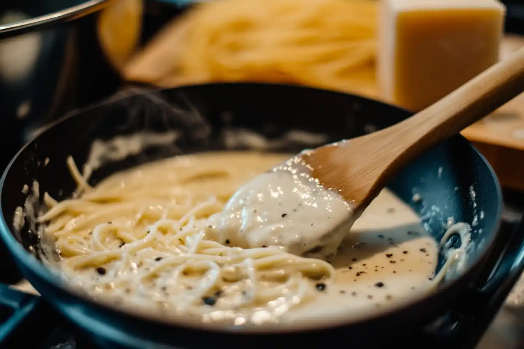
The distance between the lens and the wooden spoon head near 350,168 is 0.414 m.
